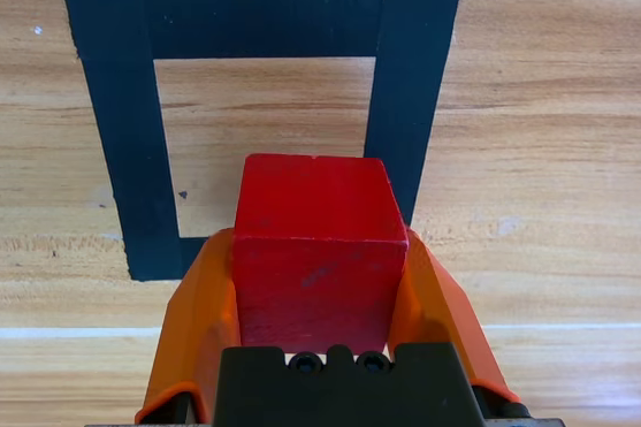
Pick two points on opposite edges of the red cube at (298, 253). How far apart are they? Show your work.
Physical span ≈ 4.0 cm
Edge pixels: (232, 251), (404, 258)
Span in pixels = √((404 − 232)² + (258 − 251)²) = 172 px
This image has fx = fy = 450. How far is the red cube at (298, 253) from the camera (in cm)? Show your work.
Distance from the camera = focal length × physical span ÷ span in pixels = 450 × 4.0 ÷ 172 = 10.5 cm
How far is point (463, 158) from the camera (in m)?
0.145
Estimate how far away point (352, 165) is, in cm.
12.4
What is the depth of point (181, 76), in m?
0.129
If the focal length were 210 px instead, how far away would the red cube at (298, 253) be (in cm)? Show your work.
Distance from the camera = focal length × physical span ÷ span in pixels = 210 × 4.0 ÷ 172 = 4.9 cm
